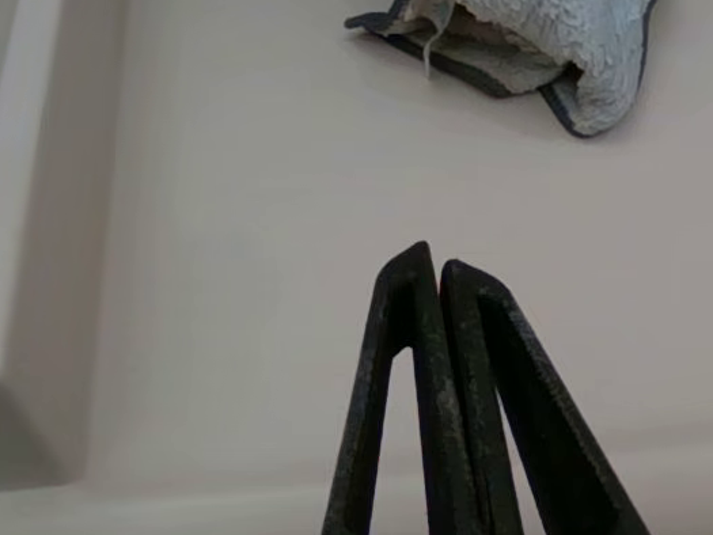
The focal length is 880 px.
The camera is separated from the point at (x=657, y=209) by 11.6 inches.
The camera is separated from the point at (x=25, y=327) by 8.4 inches.
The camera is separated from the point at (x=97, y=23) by 12.3 inches.
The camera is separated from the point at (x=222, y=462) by 9.5 inches.
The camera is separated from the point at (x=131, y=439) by 9.7 inches.
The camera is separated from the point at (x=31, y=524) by 9.0 inches.
